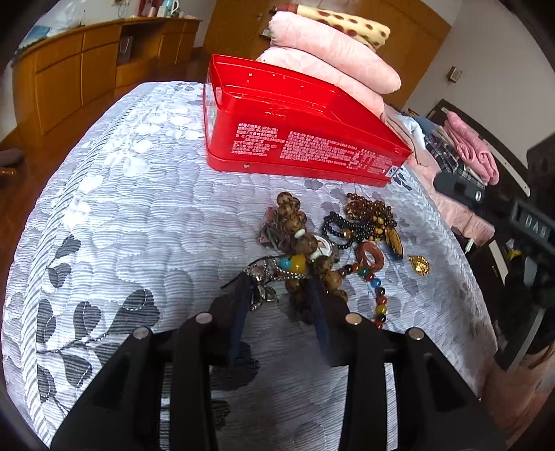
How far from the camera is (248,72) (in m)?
0.283

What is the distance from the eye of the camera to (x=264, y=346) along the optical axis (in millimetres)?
104

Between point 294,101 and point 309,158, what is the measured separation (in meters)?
0.235

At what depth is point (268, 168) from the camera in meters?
0.189

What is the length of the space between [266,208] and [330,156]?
87mm

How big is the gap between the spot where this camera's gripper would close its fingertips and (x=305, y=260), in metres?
0.022

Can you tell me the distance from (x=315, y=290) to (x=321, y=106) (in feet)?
1.298

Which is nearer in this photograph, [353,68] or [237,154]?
[237,154]

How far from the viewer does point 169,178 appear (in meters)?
0.151

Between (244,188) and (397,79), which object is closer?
(244,188)

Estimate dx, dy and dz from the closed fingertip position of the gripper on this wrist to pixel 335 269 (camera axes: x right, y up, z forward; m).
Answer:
(0.043, 0.004, 0.024)

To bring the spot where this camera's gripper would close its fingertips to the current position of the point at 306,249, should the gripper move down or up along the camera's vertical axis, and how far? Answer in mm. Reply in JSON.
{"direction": "up", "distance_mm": 22}

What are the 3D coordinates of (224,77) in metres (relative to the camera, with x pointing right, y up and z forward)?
(-0.090, 0.246, 0.277)

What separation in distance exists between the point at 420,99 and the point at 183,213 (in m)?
3.607

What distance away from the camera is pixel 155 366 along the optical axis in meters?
0.056

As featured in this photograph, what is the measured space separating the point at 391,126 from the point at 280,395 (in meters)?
1.069

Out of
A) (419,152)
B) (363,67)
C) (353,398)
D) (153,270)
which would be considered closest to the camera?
(353,398)

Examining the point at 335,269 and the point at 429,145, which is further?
the point at 429,145

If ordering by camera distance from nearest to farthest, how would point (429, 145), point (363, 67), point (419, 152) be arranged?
1. point (363, 67)
2. point (419, 152)
3. point (429, 145)

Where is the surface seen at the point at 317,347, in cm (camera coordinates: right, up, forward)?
(2.3, -7.2, 11.3)

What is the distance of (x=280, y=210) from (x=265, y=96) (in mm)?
288

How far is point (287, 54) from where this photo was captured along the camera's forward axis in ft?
2.269

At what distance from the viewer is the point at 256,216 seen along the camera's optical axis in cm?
16.1

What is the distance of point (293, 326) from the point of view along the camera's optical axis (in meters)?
0.117

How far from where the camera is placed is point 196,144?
18.9 centimetres

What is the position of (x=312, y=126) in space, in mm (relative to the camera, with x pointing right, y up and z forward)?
(28, 85, 163)

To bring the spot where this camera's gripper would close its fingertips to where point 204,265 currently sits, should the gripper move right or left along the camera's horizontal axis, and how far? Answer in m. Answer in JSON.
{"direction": "left", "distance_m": 0.044}
